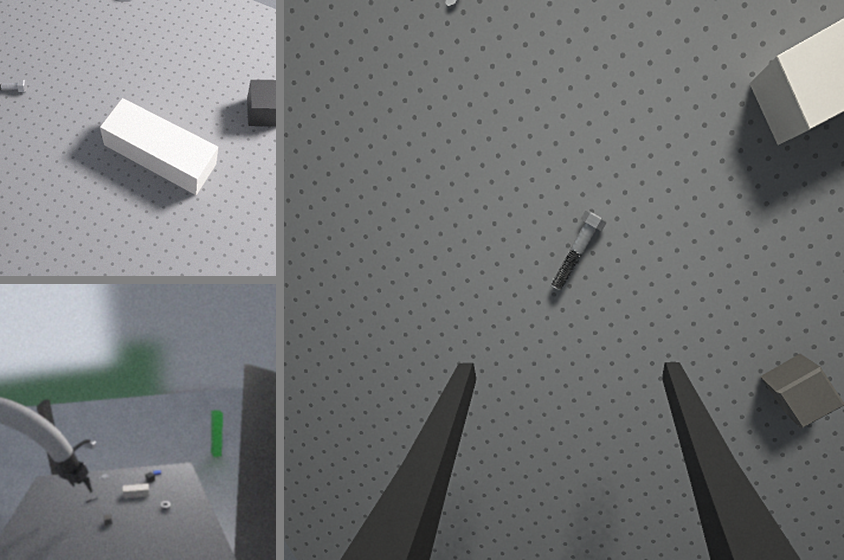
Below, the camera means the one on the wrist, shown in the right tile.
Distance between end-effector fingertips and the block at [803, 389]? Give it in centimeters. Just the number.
14.0

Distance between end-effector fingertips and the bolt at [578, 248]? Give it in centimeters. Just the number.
8.8

